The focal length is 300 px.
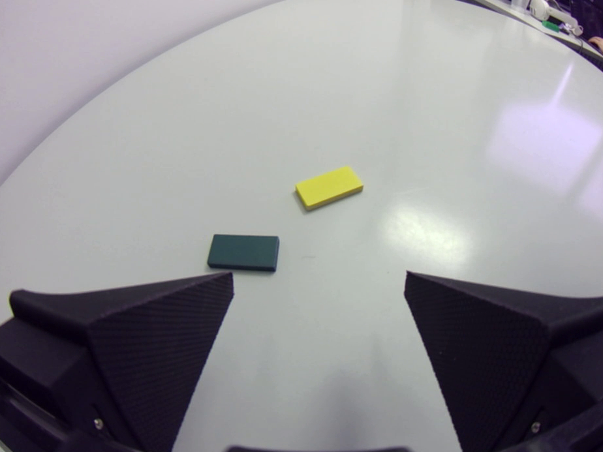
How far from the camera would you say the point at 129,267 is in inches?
6.98

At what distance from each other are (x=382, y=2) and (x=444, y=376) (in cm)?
70.5

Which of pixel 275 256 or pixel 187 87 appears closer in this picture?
pixel 275 256

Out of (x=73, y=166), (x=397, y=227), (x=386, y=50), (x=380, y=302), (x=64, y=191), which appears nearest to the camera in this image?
(x=380, y=302)

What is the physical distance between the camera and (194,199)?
0.678 ft

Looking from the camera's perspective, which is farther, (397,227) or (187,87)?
(187,87)

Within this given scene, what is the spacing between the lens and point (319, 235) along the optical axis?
0.182 m

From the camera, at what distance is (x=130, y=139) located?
26.0cm

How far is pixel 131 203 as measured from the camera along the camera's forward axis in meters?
0.209

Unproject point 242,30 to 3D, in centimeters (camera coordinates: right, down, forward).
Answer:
(-10.4, -32.3, 41.1)

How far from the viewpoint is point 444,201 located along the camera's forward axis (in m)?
0.189

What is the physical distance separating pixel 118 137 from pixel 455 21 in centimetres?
63.6

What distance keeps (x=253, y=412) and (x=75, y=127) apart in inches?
15.46

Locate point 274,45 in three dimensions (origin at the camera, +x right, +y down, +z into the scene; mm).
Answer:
(-41, -251, 359)

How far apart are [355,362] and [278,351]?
0.129 ft

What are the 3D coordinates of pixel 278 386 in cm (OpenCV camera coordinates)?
(-1.2, 8.1, 13.4)

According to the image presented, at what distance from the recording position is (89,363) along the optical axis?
1.43 inches

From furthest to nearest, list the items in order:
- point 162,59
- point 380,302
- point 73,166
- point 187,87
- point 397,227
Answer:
point 162,59, point 187,87, point 73,166, point 397,227, point 380,302

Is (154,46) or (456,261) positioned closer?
(456,261)

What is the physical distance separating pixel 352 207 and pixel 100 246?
0.189 meters

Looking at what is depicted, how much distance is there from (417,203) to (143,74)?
41.1cm

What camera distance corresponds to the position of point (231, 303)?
0.161 meters

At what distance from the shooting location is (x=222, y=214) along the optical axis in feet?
0.645
